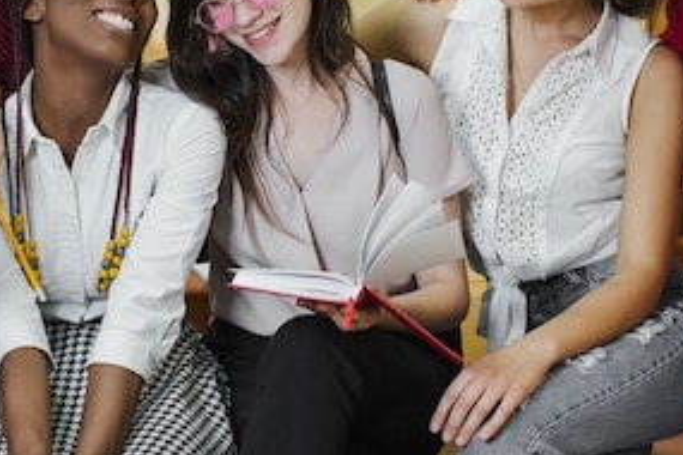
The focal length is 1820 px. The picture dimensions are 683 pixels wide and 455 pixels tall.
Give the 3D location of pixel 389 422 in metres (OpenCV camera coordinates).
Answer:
(0.07, 0.28, 2.65)

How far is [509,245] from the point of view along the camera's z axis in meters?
2.83

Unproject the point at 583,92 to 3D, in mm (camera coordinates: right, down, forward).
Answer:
(373, -208, 2793)

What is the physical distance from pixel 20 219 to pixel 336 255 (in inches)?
19.2

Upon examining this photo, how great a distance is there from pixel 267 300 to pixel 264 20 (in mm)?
436

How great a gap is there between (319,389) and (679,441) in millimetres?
819

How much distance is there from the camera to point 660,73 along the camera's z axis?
2.75m

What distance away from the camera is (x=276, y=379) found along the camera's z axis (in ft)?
8.30

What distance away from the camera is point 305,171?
283 centimetres

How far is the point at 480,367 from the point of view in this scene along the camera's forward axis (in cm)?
258

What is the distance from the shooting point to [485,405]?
255 cm

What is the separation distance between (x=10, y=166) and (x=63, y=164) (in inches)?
3.2

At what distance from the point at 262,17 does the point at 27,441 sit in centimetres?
73

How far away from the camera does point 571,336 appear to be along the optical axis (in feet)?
8.56

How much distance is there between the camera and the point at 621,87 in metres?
2.76

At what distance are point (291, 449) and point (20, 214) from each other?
1.87 ft

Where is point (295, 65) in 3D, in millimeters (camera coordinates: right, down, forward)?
(-72, -255, 2853)

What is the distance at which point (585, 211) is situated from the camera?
9.21ft
